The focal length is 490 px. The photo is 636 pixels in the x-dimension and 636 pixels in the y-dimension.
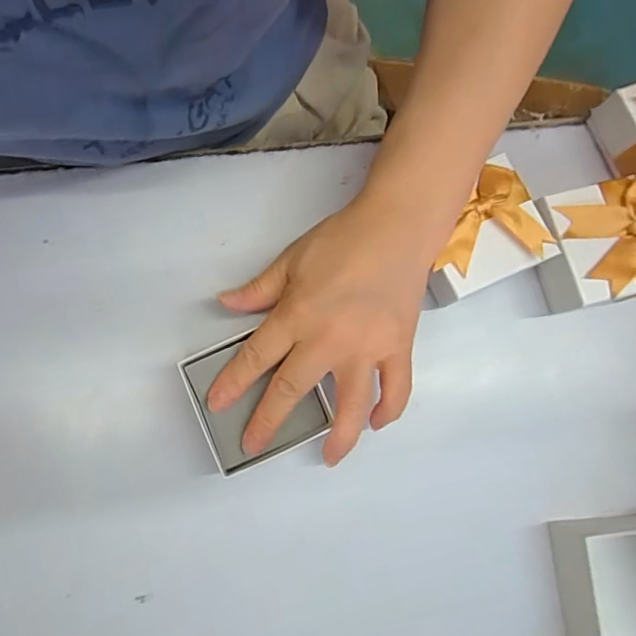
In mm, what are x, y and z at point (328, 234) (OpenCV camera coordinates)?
(3, -45, 261)

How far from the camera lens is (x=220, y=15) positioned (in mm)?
204

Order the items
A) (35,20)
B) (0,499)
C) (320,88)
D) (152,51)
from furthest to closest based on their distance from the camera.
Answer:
(320,88), (0,499), (152,51), (35,20)

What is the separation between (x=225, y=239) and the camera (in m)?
0.313

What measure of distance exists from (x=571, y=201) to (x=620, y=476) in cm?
16.7

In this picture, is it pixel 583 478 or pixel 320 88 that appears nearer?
pixel 583 478

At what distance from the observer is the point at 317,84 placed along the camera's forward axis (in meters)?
0.411

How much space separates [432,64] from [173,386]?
23.6 cm

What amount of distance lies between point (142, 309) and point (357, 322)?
5.73 inches

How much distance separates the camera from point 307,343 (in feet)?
0.854

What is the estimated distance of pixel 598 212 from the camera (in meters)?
0.307

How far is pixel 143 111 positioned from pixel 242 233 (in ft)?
0.307

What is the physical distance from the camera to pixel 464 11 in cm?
24.2

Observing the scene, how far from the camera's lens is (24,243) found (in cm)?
30.6

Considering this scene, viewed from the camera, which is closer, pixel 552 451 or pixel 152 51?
pixel 152 51

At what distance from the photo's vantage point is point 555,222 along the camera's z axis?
30.4 cm

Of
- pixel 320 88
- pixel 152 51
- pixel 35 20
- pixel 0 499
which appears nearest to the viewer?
pixel 35 20

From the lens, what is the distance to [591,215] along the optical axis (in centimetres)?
30.7

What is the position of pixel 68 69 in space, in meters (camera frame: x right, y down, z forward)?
(-0.107, -0.106, 0.197)

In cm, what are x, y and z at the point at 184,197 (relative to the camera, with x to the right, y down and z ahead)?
(-9.0, -8.1, 31.8)

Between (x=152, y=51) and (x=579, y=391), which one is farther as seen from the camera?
(x=579, y=391)

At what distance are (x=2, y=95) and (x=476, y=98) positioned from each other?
0.213 metres

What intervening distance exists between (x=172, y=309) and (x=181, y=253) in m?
0.036
